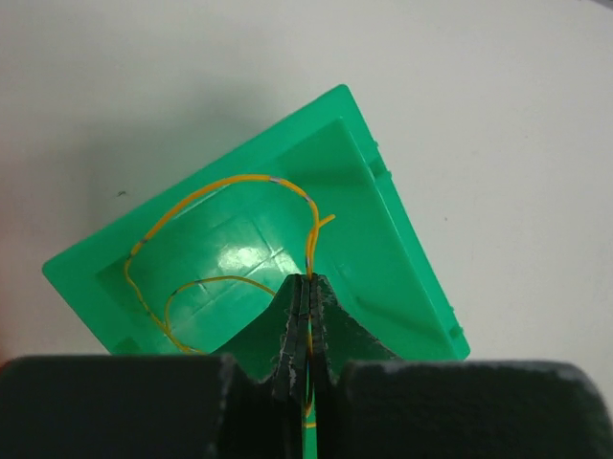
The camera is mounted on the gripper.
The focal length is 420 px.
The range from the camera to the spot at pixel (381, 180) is 16.8 cm.
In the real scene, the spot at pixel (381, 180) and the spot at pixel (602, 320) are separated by 36.4 cm, point to point.
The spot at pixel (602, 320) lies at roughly 39.7 cm from the camera.
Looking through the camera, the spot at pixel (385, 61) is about 25.9 cm away.
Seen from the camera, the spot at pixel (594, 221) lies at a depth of 37.7 cm.
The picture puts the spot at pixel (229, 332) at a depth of 22.4 cm.
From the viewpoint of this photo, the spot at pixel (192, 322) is 21.4 cm away.
